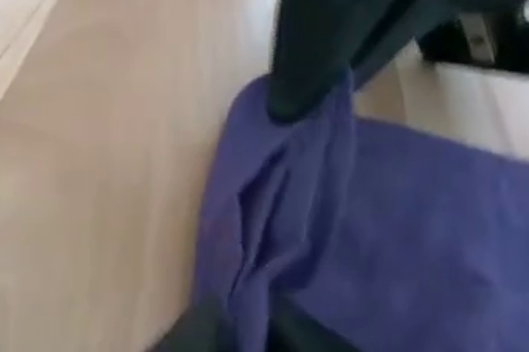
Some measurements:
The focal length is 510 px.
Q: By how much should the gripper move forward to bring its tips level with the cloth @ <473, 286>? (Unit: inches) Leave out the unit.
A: 1.2
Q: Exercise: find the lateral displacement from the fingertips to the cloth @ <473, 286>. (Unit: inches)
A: right: 2.7
